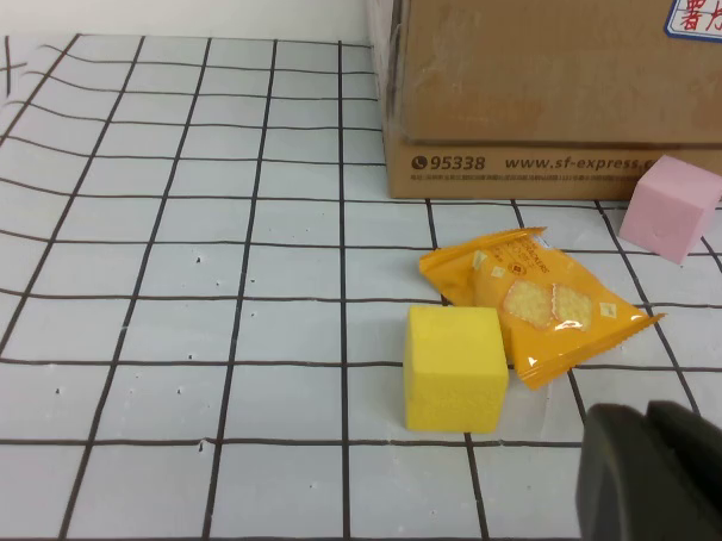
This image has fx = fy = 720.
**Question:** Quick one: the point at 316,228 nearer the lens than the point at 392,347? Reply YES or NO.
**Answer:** NO

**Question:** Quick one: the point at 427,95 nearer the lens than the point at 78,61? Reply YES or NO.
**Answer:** YES

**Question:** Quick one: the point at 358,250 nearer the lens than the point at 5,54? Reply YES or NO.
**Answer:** YES

